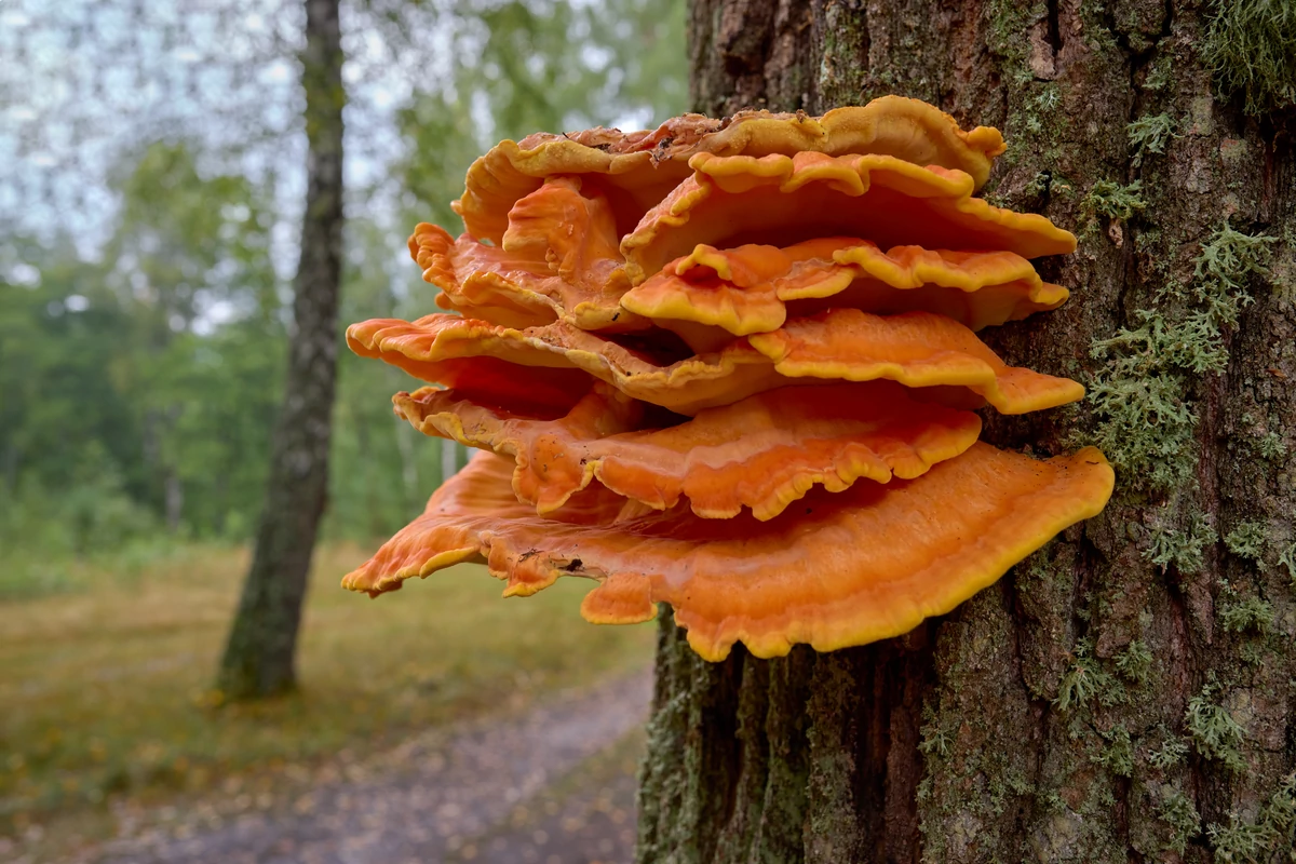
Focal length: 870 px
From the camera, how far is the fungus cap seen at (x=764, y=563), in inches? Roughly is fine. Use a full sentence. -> Looking through the camera, the fungus cap seen at (x=764, y=563) is about 14 inches away.
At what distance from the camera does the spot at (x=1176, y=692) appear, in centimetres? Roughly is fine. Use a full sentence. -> Looking through the camera, the spot at (x=1176, y=692) is about 38 centimetres away.
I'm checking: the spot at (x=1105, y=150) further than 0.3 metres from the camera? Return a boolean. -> true
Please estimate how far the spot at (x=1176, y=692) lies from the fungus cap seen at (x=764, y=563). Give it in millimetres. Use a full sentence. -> The actual distance between the spot at (x=1176, y=692) and the fungus cap seen at (x=764, y=563) is close to 191 millimetres.
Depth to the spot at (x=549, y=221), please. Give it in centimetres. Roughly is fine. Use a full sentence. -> From where the picture was taken, the spot at (x=549, y=221) is about 40 centimetres away.
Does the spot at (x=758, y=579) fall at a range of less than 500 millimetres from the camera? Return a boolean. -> true
